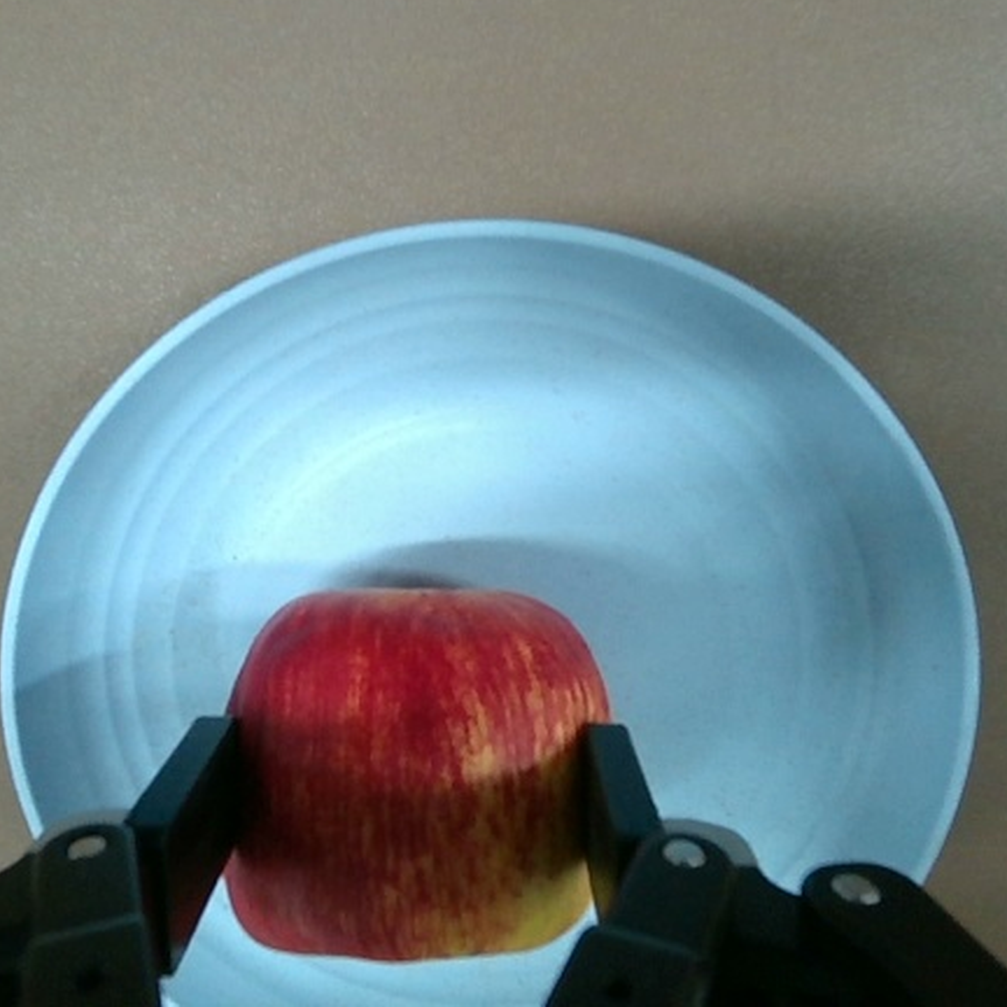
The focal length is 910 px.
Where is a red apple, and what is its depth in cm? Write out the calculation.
Pixel: (416, 765)
Endpoints: (412, 962), (423, 589)
Size in pixels = √((423 - 412)² + (962 - 589)²) = 373 px
Real size ≈ 5.8 cm
Distance = focal length × real size / size in pixels = 910 × 5.8 / 373 = 14.2 cm
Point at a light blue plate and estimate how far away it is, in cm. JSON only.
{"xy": [483, 402], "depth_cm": 19.2}
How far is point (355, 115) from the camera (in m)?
0.187
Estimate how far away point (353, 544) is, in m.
0.199
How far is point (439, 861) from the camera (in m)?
0.134
